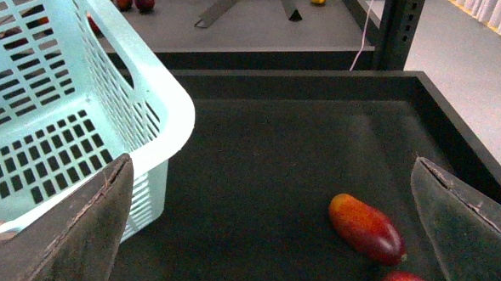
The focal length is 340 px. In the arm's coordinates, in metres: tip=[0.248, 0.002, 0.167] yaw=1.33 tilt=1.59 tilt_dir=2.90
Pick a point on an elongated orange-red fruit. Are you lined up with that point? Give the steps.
Elongated orange-red fruit: at (365, 227)
Where the gripper would land if lowered vertically: below the image
Error right in the image ~ 0.148 m
Error up in the image ~ 0.246 m
Image right, in the arm's axes = (cos(yaw), sin(yaw)) = (cos(1.33), sin(1.33)) = (0.238, 0.971)
Image up, in the arm's axes = (-sin(yaw), cos(yaw)) = (-0.971, 0.238)
Move = error right * image right + error up * image up = 0.148 * (0.238, 0.971) + 0.246 * (-0.971, 0.238) = (-0.204, 0.202) m
Goal = tip + move = (0.248, 0.002) + (-0.204, 0.202) = (0.044, 0.204) m
Distance to move = sqrt((-0.204)**2 + 0.202**2) = 0.287 m
Lined up (within 0.02 m)? 0.287 >= 0.02, so no
